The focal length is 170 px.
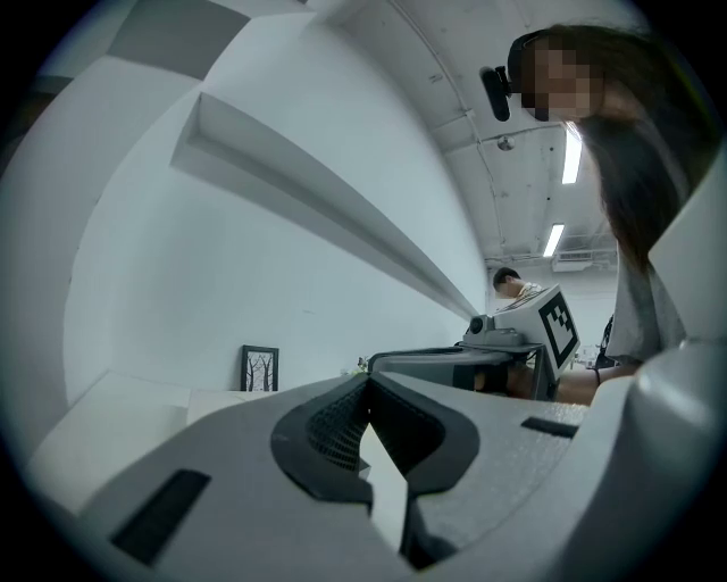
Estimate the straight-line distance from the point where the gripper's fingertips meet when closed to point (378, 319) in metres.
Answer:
0.795

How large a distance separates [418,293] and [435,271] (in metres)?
0.212

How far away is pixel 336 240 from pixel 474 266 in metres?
2.627

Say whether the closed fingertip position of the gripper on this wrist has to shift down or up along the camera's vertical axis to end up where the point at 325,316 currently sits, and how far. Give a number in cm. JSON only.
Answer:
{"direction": "down", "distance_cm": 5.0}

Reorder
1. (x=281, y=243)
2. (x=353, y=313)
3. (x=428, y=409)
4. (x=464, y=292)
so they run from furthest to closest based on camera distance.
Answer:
(x=464, y=292), (x=353, y=313), (x=281, y=243), (x=428, y=409)

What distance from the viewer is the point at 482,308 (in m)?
3.196

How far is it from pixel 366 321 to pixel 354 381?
736mm

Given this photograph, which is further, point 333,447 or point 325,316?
point 325,316

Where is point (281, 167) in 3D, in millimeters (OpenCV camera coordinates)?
(-289, -424, 486)

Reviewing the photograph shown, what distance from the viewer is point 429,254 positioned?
104.4 centimetres

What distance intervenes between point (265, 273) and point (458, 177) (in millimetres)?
2849

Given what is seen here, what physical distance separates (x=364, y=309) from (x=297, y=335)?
34.8 centimetres

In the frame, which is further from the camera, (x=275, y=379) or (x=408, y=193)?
(x=408, y=193)

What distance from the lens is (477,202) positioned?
246.4 cm

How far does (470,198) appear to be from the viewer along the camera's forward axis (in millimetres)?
2421

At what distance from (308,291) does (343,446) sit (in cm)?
57.2

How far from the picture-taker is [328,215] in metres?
0.680

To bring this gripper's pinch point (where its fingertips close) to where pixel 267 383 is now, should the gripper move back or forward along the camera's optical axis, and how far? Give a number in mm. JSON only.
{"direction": "forward", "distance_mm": 328}

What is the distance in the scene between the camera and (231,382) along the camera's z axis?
38.9 centimetres

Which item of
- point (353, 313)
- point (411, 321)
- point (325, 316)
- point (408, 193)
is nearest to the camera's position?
point (325, 316)

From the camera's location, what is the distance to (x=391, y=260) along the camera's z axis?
100.3 cm

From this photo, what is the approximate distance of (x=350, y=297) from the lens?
2.483ft

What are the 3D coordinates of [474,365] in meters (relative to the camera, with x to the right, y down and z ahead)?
(0.071, 0.049, 0.095)

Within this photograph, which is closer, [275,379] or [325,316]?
[275,379]

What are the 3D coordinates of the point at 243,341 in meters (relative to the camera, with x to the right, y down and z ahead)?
(-0.356, 0.152, 0.433)

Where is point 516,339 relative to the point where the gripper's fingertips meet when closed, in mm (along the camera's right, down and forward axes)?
(115, -13, 0)

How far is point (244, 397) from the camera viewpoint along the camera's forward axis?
27.6 centimetres
